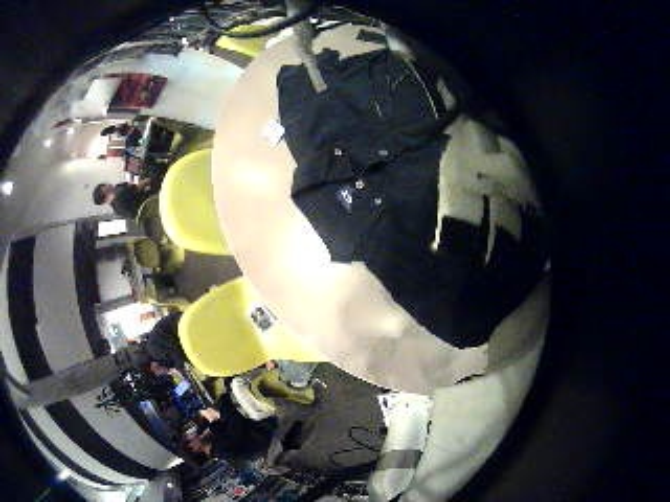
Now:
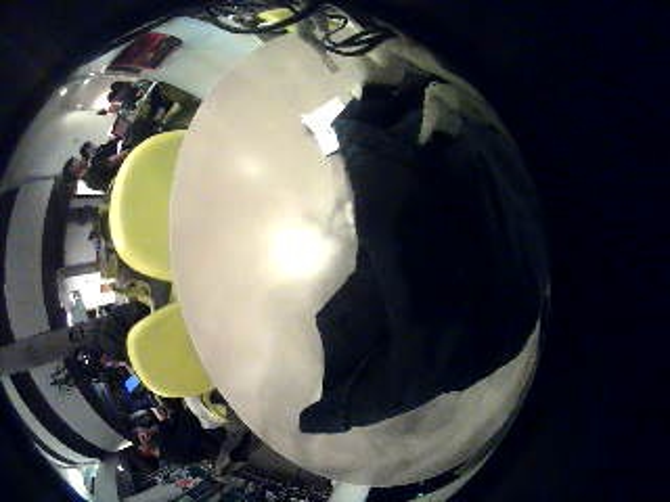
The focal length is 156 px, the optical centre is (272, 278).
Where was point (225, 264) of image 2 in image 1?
[258, 202]
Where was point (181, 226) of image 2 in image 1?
[227, 199]
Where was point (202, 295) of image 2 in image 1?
[247, 230]
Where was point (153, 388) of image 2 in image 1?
[207, 368]
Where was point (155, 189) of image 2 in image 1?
[196, 193]
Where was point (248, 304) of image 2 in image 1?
[274, 215]
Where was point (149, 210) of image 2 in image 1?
[195, 207]
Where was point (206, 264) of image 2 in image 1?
[247, 209]
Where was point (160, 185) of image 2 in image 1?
[198, 190]
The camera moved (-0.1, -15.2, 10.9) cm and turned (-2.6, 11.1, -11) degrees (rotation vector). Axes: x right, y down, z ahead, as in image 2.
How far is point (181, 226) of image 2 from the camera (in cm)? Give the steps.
Same point in image 1: (227, 199)
Lens distortion: too large to triangulate
Depth by eye ≈ 19.7 cm
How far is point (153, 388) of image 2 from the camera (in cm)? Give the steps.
Same point in image 1: (207, 368)
Lens distortion: too large to triangulate
Depth by eye ≈ 47.3 cm
